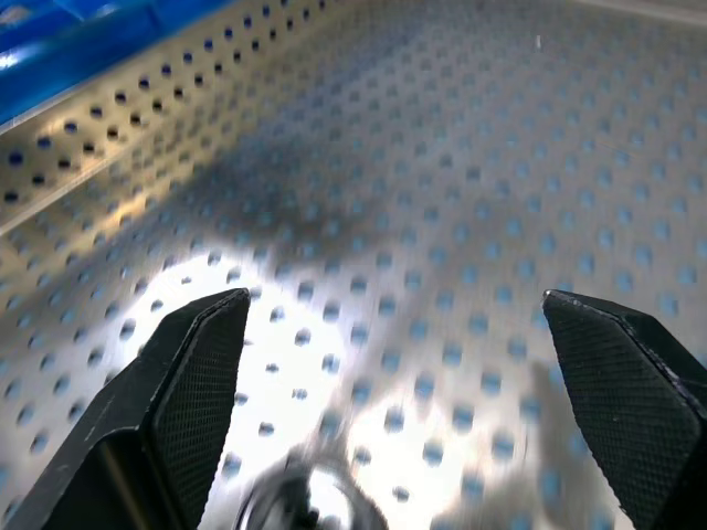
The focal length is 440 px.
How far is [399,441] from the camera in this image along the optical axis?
14.7 centimetres

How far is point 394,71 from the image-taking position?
0.939 ft

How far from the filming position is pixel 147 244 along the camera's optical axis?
0.227 meters

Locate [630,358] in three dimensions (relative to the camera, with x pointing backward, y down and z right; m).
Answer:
(-0.072, 0.015, 0.047)

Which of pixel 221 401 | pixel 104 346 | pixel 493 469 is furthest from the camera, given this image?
pixel 104 346

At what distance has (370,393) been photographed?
0.158 meters

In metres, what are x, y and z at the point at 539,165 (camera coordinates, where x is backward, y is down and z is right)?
(-0.217, -0.052, 0.096)

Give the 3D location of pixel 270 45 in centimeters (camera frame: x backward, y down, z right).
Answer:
(-30.1, -15.6, -5.5)

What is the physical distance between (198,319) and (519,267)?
14.3 cm

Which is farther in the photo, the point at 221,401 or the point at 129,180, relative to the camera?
the point at 129,180

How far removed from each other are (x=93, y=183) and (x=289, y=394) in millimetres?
189

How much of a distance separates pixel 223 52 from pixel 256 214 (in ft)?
0.430

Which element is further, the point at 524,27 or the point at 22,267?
the point at 524,27

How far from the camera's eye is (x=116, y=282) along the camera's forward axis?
0.212m

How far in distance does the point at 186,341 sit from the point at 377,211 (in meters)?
0.153

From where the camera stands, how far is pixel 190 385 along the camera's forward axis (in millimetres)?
70

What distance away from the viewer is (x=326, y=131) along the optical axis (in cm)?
26.1

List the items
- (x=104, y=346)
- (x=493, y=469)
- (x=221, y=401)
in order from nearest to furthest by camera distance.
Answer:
(x=221, y=401) < (x=493, y=469) < (x=104, y=346)

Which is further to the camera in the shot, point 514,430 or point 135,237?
point 135,237

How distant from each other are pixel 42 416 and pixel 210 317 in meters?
0.135

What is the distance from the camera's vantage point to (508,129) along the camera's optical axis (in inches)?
9.35

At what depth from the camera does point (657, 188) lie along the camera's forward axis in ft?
0.646

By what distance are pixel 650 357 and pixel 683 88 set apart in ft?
0.795
